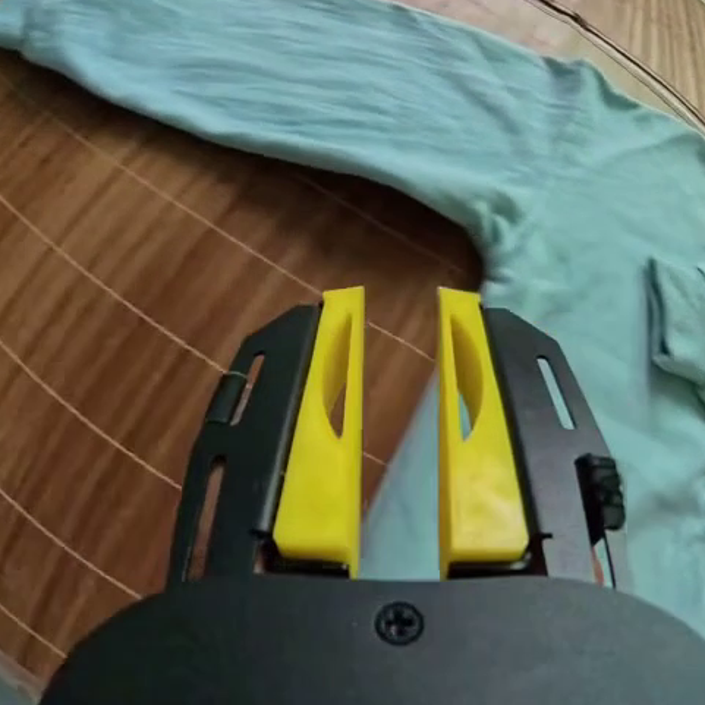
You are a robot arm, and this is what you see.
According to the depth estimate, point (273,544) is 69 mm from the camera.
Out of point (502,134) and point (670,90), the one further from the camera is point (670,90).
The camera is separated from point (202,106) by 237 mm.
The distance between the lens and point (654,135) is 305 mm.
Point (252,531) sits 68 mm from the camera.
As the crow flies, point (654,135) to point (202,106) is 415 mm.
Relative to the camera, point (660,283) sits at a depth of 262 mm.
